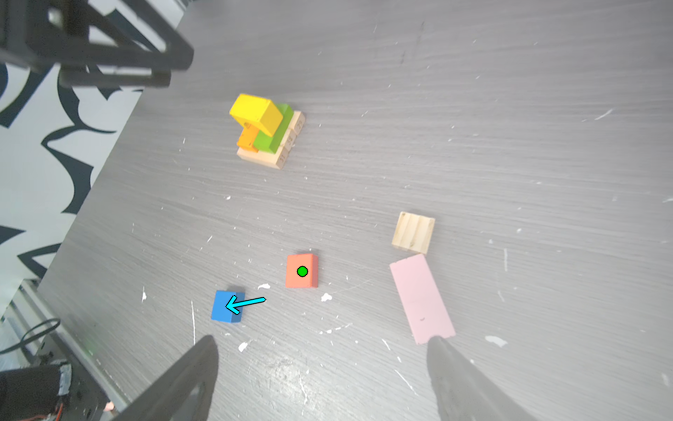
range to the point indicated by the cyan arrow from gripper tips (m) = 0.20
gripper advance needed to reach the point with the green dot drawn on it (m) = 0.12
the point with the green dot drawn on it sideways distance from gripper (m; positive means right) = -0.02
